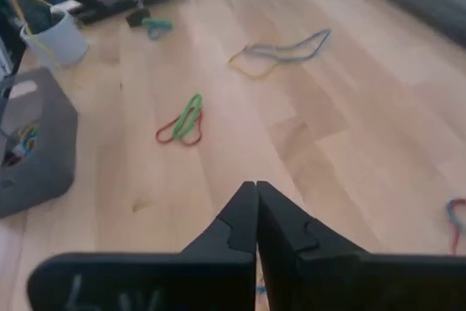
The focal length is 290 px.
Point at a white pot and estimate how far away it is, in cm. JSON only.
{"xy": [63, 41], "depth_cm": 54.7}
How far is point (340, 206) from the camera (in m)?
0.289
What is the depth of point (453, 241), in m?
0.248
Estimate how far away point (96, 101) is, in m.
0.485
